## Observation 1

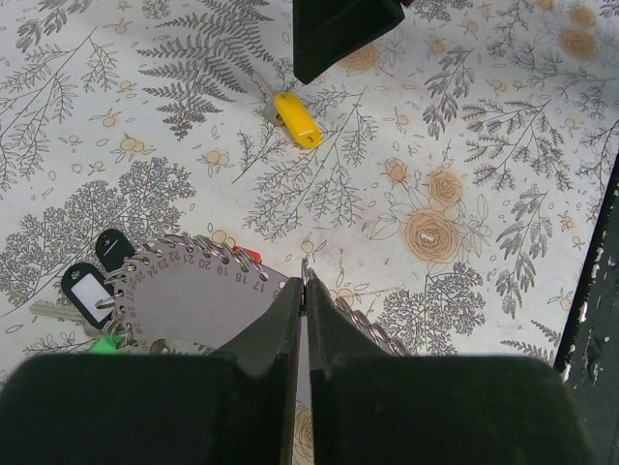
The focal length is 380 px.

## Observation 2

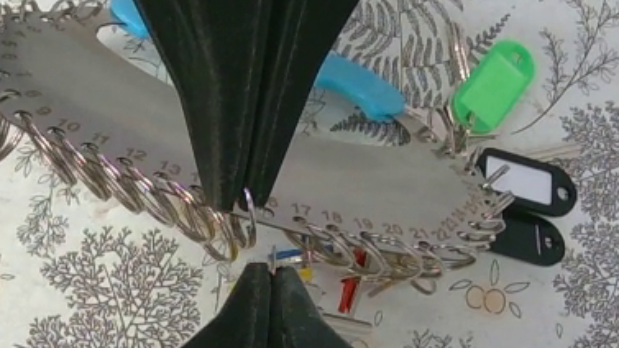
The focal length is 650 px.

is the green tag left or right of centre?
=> right
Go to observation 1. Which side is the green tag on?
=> left
